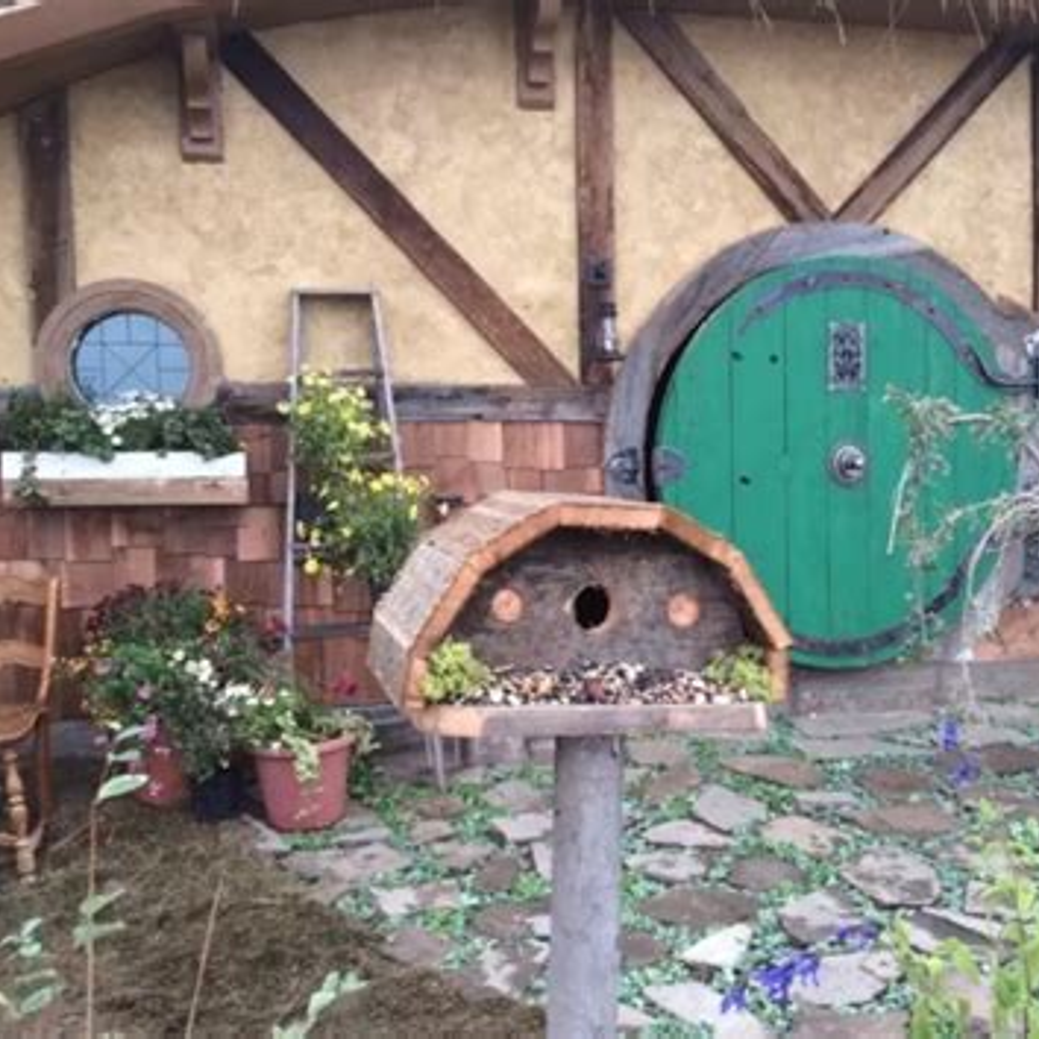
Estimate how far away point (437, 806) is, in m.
4.051
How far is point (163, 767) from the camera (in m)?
4.023
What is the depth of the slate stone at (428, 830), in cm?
382.9
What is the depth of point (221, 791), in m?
3.947
